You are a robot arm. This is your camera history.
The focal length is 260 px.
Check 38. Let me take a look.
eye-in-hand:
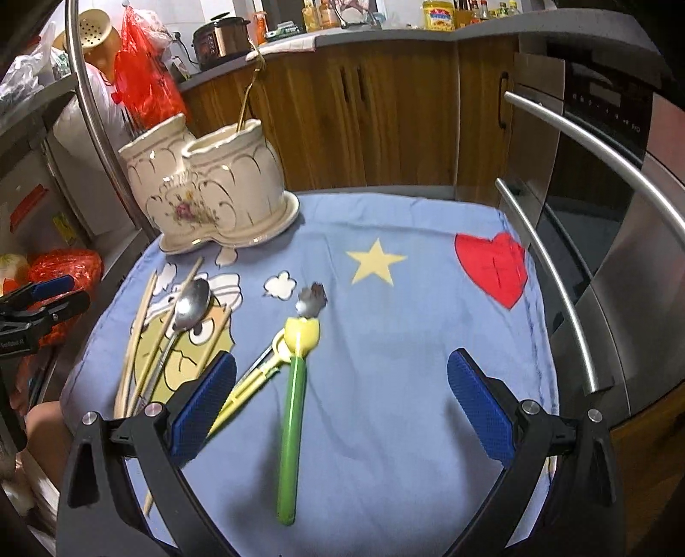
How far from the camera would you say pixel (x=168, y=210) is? 218 mm
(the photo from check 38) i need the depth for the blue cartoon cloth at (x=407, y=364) 155 mm
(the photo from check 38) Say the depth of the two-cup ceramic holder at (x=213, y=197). 201 mm
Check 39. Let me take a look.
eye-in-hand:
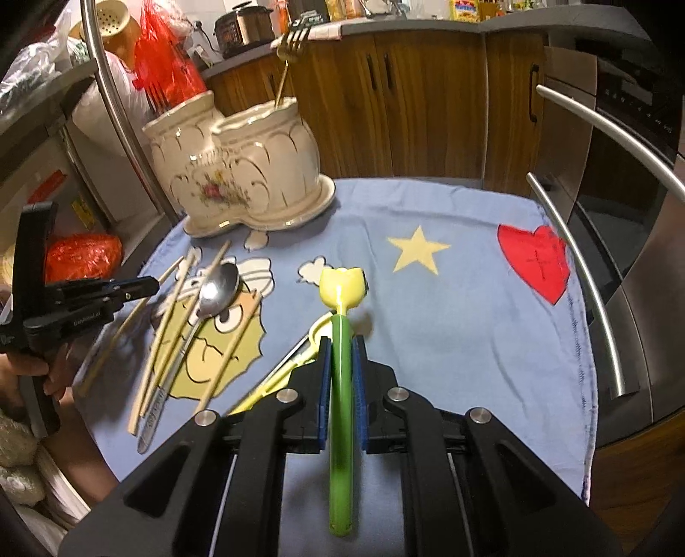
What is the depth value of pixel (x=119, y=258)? 391 mm
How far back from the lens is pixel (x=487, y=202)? 226 mm
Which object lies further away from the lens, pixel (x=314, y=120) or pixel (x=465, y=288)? pixel (x=314, y=120)
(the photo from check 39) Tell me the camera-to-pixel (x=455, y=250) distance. 194 mm
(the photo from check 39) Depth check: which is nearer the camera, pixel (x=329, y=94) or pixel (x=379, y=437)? pixel (x=379, y=437)
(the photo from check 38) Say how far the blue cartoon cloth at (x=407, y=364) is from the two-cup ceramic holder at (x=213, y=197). 200 mm
